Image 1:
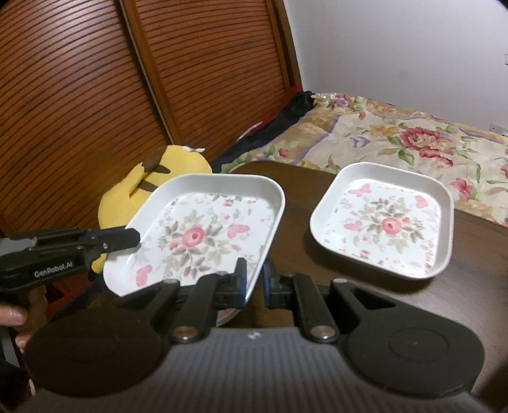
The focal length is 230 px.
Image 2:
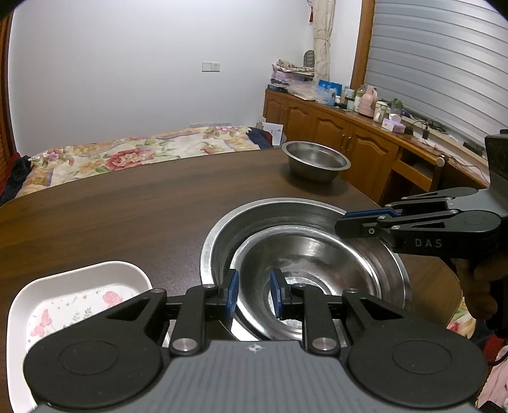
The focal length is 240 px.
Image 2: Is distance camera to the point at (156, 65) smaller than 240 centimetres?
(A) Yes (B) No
(A) Yes
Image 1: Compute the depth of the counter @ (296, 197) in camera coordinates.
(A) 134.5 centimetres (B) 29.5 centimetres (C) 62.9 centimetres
(B) 29.5 centimetres
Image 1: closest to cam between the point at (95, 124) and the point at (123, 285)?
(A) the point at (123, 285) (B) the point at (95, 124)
(A) the point at (123, 285)
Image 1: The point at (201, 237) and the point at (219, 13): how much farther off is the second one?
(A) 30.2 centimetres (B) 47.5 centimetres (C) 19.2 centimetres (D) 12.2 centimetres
(B) 47.5 centimetres
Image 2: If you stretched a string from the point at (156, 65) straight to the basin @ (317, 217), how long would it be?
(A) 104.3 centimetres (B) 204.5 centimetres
(B) 204.5 centimetres
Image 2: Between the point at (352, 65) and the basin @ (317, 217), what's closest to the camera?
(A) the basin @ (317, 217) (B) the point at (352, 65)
(A) the basin @ (317, 217)
